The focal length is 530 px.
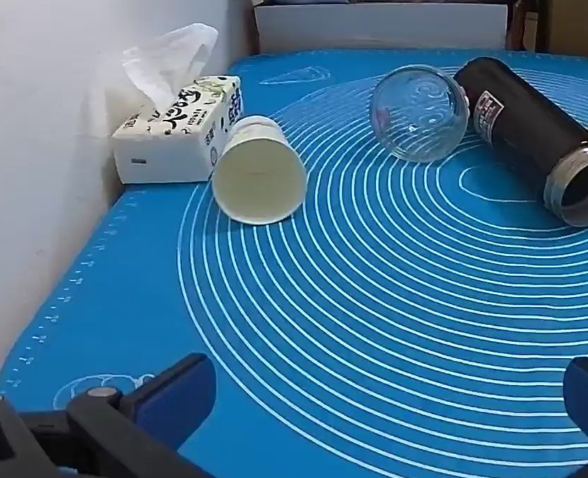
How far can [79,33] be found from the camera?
1.327 feet

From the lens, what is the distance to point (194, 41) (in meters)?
0.476

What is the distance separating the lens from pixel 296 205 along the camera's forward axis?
0.394m

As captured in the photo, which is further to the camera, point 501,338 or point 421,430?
point 501,338

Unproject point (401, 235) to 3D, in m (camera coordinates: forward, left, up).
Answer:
(0.367, -0.076, 0.002)

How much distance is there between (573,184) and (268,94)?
0.382 meters

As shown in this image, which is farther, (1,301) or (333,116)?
(333,116)

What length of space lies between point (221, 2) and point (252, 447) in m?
0.603

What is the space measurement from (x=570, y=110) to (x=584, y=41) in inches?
10.37

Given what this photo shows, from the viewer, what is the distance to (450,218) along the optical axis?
373 mm

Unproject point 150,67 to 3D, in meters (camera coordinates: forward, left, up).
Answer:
(0.459, 0.137, 0.156)

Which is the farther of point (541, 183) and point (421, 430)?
point (541, 183)

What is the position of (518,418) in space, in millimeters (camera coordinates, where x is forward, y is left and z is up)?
(236, -109, -91)

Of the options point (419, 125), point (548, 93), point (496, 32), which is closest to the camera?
point (419, 125)

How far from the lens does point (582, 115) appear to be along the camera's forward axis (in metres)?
0.483

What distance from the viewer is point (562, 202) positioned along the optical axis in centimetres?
32.5

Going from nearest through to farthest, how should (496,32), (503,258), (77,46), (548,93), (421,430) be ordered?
(421,430), (503,258), (77,46), (548,93), (496,32)

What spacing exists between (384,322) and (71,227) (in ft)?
0.907

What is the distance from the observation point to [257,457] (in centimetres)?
24.6

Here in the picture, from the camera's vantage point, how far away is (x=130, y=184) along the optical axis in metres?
0.475

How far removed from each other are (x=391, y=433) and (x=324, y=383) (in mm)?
48

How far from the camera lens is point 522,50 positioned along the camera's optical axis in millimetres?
644

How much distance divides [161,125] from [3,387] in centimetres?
25.0
